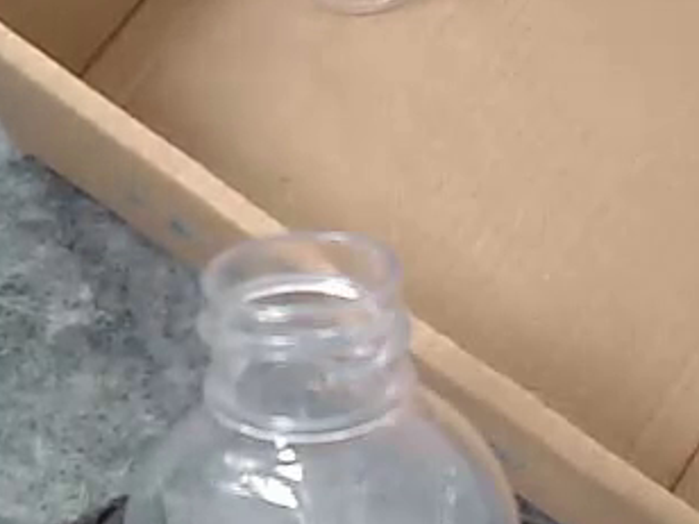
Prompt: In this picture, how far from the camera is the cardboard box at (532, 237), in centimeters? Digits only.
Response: 22.6

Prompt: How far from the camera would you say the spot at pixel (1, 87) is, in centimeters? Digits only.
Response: 18.9

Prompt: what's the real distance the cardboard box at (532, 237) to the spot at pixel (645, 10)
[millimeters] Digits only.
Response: 64

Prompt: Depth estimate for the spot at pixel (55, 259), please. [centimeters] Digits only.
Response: 21.9

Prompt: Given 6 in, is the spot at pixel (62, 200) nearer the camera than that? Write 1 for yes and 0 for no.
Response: 0

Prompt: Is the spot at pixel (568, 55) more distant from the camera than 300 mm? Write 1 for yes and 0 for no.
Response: 0

